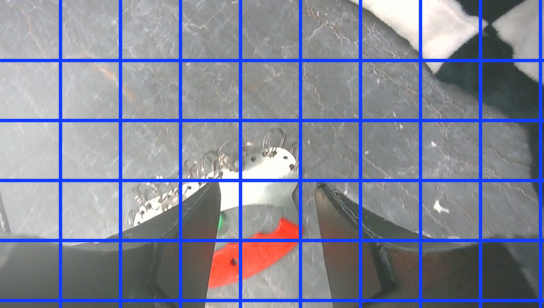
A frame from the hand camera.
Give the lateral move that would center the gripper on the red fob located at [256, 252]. 0.9 cm left
